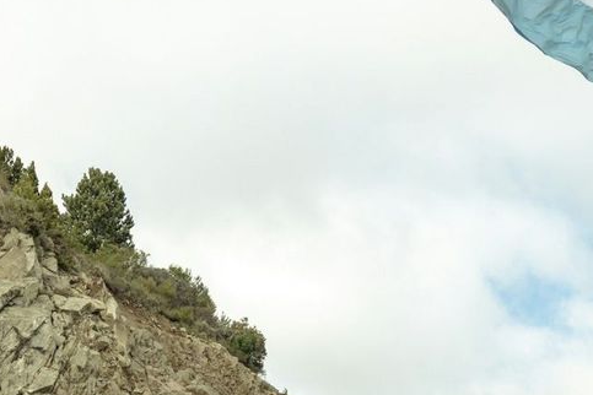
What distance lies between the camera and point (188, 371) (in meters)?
24.1

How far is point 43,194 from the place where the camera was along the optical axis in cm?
2625

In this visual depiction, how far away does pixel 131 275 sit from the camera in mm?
28058

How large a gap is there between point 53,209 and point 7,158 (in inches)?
166

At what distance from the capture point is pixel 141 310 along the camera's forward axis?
2532 centimetres

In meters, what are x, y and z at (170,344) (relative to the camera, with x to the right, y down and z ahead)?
(-3.53, 4.05, 24.70)

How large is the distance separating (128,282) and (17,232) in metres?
6.33

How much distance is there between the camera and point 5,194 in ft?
68.9

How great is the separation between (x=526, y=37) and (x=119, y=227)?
75.3ft

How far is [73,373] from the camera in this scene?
18.7 meters

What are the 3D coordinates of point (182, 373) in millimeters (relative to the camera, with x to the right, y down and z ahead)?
(-3054, 4655, 23670)

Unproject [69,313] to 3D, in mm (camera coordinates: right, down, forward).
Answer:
(-5035, 2549, 19520)

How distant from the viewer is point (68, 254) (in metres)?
22.3

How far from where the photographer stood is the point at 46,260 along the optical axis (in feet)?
68.1

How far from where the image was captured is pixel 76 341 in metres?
19.2
